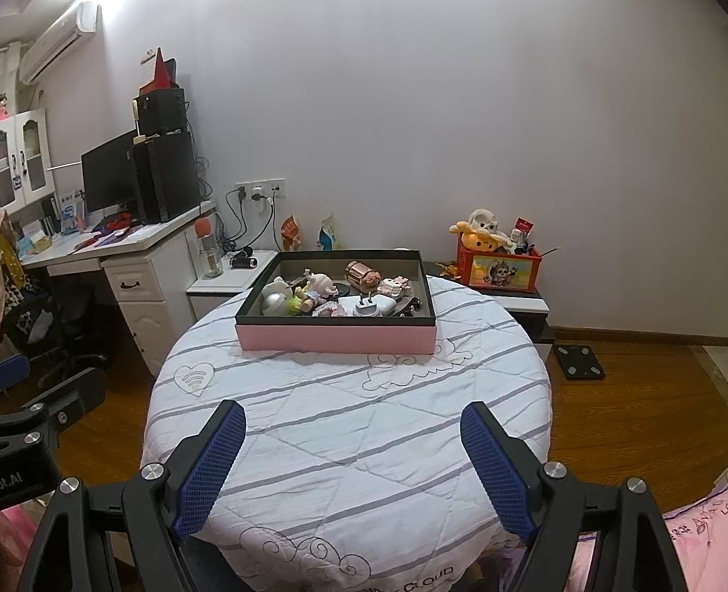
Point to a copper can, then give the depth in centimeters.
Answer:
(361,274), 57.4 centimeters

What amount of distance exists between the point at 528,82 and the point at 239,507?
1.595 metres

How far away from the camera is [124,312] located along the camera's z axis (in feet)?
3.722

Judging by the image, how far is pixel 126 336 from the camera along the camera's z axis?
5.511 ft

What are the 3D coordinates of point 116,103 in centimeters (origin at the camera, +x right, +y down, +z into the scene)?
(-137.5, -114.3, 118.0)

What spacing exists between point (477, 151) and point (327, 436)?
1.283 metres

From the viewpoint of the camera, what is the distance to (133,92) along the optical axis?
115.4 cm

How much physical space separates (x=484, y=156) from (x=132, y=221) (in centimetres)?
160.2

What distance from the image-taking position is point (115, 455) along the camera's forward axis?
95.3cm

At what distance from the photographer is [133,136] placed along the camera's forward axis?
105.5cm

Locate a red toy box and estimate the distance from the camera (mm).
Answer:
[498,271], 1197 mm

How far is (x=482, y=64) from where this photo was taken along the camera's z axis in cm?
102.5

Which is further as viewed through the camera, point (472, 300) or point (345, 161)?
point (345, 161)

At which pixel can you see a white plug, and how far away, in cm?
[368, 307], 49.8 cm

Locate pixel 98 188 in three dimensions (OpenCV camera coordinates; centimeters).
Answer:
(-143.7, -63.0, 126.1)

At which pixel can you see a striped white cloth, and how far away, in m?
(347, 434), 0.329 m

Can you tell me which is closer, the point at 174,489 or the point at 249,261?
the point at 174,489

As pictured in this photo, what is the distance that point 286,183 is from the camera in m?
1.377

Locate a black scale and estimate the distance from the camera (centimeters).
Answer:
(578,360), 139.5 centimeters

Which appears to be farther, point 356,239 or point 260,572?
point 356,239

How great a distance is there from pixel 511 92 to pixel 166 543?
152.6 cm

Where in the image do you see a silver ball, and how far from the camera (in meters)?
[277, 303], 0.497 meters

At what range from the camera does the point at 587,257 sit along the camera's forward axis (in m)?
1.347
